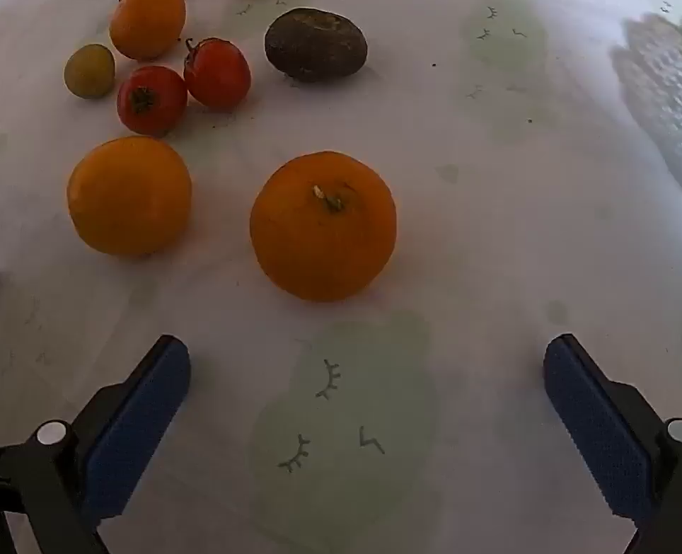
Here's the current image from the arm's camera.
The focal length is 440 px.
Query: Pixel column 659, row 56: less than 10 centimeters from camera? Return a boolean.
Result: False
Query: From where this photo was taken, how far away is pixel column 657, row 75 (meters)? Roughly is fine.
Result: Roughly 0.16 meters from the viewpoint.
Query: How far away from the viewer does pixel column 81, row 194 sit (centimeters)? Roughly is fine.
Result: Pixel column 81, row 194 sits about 11 centimeters away.
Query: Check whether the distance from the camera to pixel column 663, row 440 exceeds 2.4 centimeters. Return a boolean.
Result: True
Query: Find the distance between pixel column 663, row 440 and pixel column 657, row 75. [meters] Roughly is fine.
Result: It comes to 0.20 meters.
